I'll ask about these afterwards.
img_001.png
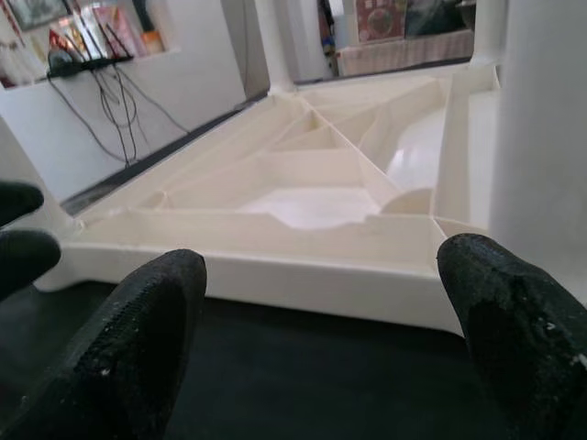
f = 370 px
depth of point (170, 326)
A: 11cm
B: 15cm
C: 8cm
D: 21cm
C
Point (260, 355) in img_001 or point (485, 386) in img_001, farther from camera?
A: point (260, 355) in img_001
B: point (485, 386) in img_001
A
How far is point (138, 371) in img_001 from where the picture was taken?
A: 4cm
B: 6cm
B
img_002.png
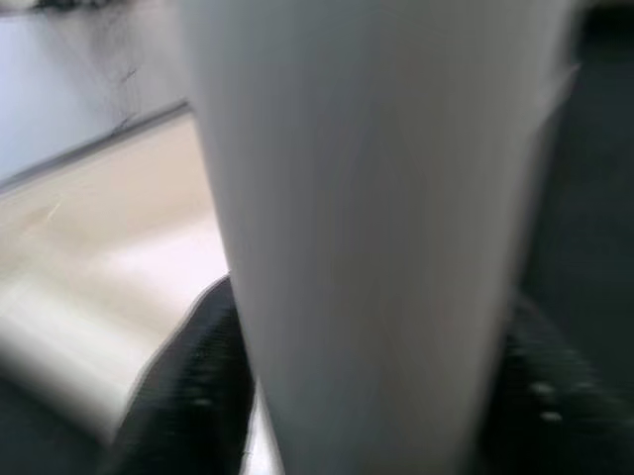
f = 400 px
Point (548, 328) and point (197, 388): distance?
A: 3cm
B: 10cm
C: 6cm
C
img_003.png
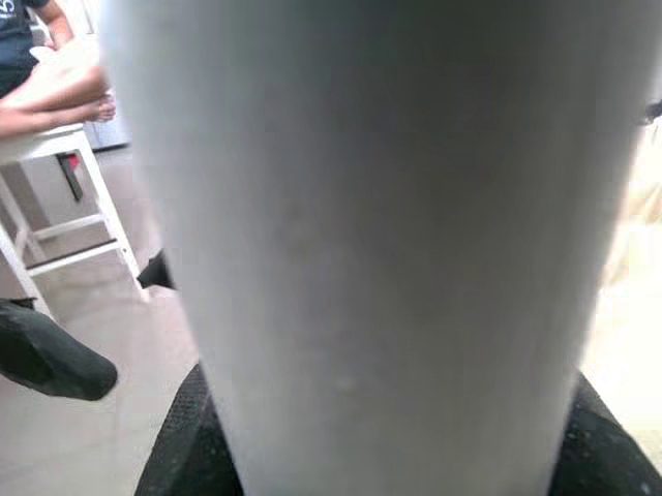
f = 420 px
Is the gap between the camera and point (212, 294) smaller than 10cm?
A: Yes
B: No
A
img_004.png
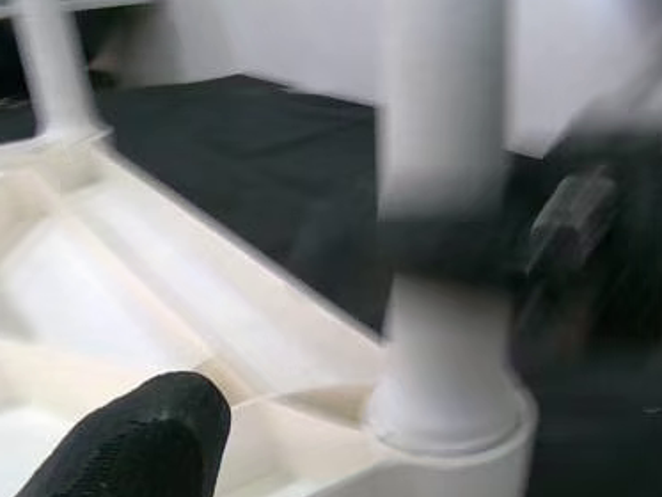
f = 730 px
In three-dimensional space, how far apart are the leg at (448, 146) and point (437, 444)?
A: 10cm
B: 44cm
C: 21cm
A
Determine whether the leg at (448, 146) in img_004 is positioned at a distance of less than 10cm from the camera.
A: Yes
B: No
B
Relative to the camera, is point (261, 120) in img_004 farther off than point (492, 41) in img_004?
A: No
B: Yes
B
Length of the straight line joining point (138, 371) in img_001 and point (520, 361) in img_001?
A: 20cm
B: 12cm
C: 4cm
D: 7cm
D
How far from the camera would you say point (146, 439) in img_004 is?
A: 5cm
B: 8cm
B
